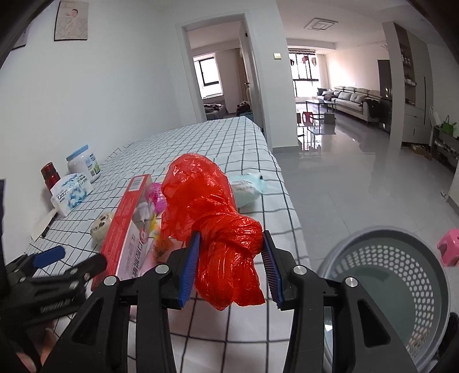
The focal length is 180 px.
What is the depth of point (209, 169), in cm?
14.8
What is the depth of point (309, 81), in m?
5.031
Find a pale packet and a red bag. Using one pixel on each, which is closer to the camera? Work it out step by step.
Pale packet: at (247, 186), depth ≈ 26.0 cm
Red bag: at (201, 195), depth ≈ 13.5 cm
Depths: 13.5 < 26.0
Closer to the camera: red bag
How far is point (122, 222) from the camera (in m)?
0.198
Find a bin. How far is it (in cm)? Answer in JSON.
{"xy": [373, 231], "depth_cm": 20.8}
